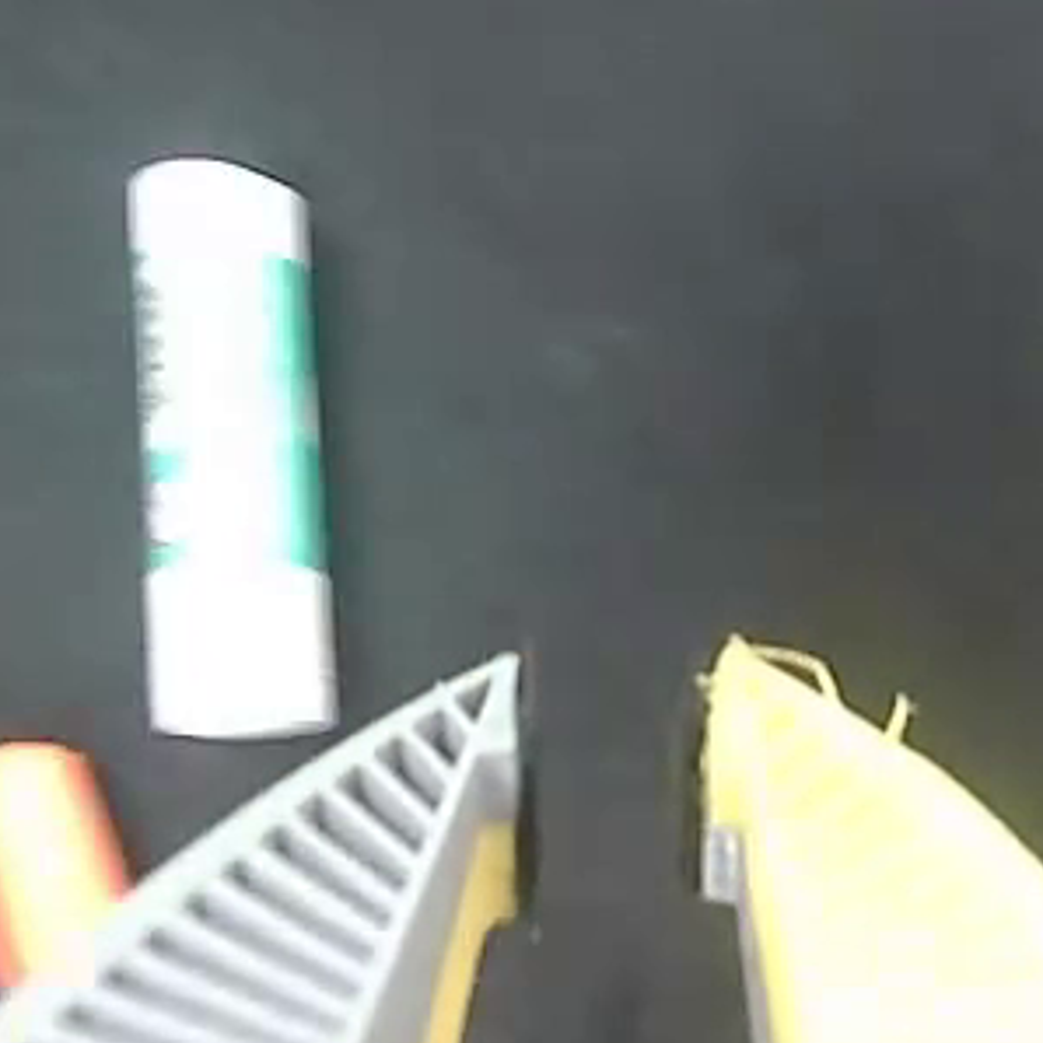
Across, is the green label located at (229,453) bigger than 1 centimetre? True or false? true
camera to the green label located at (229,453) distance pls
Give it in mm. 214 millimetres
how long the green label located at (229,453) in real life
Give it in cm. 7.9 centimetres
